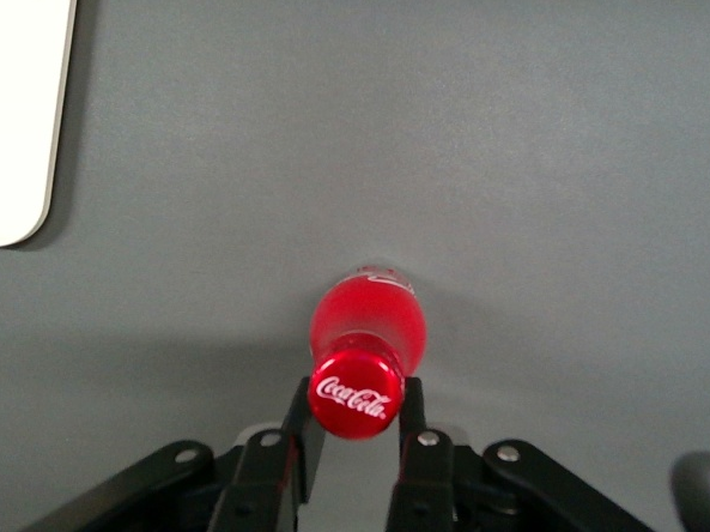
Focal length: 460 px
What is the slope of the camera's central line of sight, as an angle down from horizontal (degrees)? 84
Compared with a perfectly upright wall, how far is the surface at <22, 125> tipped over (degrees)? 89
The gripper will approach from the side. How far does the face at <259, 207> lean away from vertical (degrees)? 90
